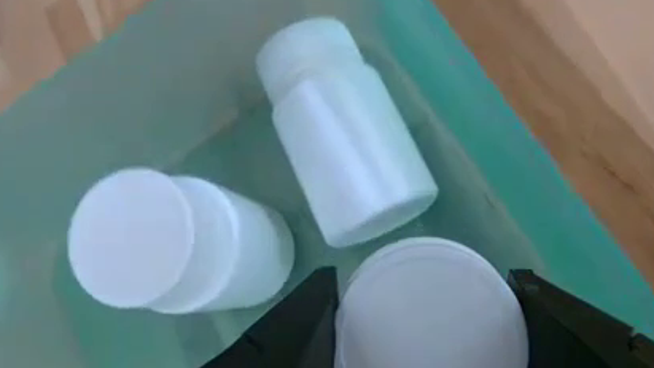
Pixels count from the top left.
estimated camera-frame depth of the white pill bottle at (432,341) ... 89 mm
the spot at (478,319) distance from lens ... 89 mm
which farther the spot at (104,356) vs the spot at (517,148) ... the spot at (104,356)
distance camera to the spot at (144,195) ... 138 mm
